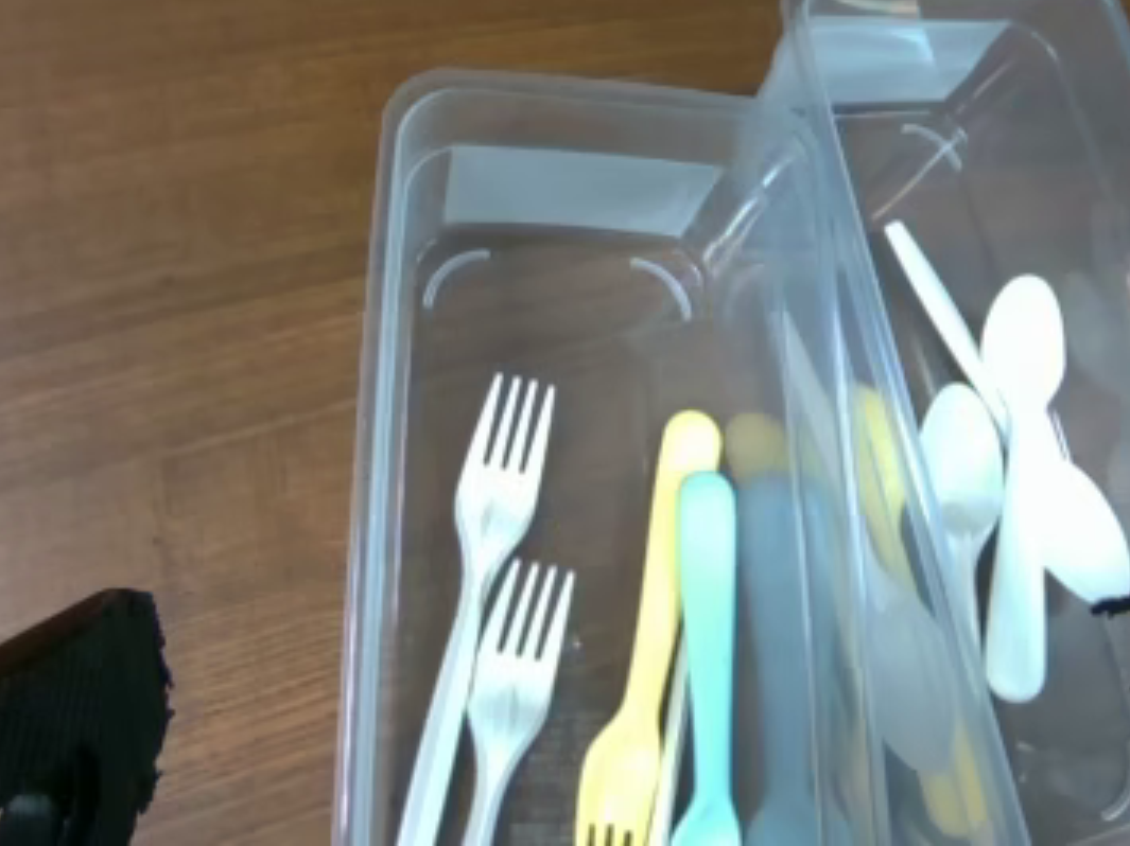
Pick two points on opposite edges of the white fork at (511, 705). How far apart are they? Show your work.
True span: about 2.5 cm
Opposite edges: (472, 698), (546, 713)
Span in the image = sqrt((546 - 472)^2 + (713 - 698)^2) = 76 px
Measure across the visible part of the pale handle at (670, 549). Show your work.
True span: about 10.1 cm
Opposite edges: (638, 712), (697, 416)
Span in the image = sqrt((697 - 638)^2 + (712 - 416)^2) = 302 px
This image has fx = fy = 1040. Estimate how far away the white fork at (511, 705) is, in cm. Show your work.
Distance from the camera = focal length * true span / span in the image = 1040 * 2.5 / 76 = 34.2 cm
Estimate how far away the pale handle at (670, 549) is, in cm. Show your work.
Distance from the camera = focal length * true span / span in the image = 1040 * 10.1 / 302 = 34.8 cm
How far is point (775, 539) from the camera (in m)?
0.375
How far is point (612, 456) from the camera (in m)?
0.373
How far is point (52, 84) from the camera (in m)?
0.369
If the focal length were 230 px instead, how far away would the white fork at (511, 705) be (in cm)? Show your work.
Distance from the camera = focal length * true span / span in the image = 230 * 2.5 / 76 = 7.6 cm
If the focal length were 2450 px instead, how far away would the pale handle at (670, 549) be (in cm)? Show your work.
Distance from the camera = focal length * true span / span in the image = 2450 * 10.1 / 302 = 81.9 cm
